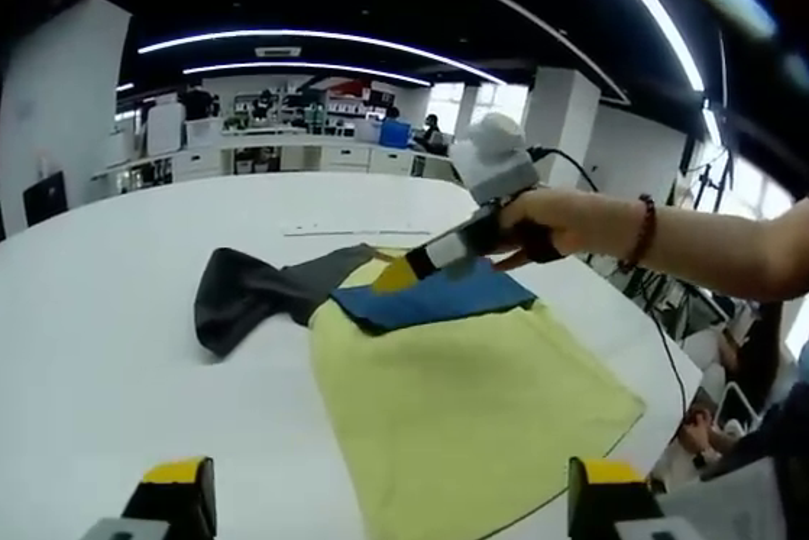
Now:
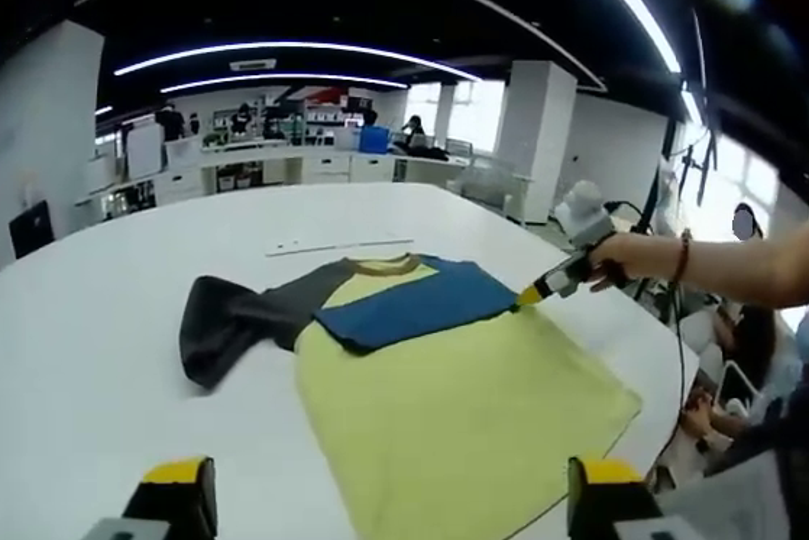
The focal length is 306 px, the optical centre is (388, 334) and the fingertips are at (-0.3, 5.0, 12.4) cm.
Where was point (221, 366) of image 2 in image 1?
[235, 335]
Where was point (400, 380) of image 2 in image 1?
[412, 362]
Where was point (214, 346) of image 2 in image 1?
[230, 315]
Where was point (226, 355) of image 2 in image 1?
[241, 325]
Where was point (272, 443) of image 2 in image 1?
[283, 416]
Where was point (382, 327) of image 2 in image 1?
[397, 311]
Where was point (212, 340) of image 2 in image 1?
[228, 310]
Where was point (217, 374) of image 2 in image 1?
[231, 342]
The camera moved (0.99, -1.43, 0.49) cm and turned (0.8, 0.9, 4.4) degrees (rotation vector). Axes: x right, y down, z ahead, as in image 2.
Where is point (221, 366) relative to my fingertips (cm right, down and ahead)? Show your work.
Match in image 1: (235, 335)
Lens distortion: too large to triangulate
Estimated depth ≈ 27.3 cm
Right of the camera ≈ -16.8 cm
Down from the camera ≈ 3.2 cm
Offset = (right, down, depth) − fingertips = (-16.8, 3.2, 27.3) − (-0.3, 5.0, 12.4) = (-16.5, -1.8, 14.9) cm
Between the fingers? no
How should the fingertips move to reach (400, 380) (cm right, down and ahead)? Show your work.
Match in image 1: (412, 362)
Lens distortion: small
Corrected for the turn = (412, 362) rotated by (-0.8, -0.9, -4.4) degrees = (409, 365)
Disparity in y = 365 − 380 = -15 px
Pixels from centre = 365 − 334 = 31 px
Depth = (focal length × move down − pixels from centre × move ahead) / disparity = (306 × (-1.43) − 31 × 0.49) / (-15) = (-437.58 − 15.19) / (-15) = -452.77 / (-15) = 30.2 cm
Right of the camera = (x − centre x) × depth / focal length = (400 − 388) × 30.2 / 306 = 1.2 cm
Down from the camera = (y − centre y) × depth / focal length = (380 − 334) × 30.2 / 306 = 4.5 cm
Offset = (right, down, depth) − fingertips = (1.2, 4.5, 30.2) − (-0.3, 5.0, 12.4) = (1.5, -0.5, 17.8) cm
Between the fingers? no
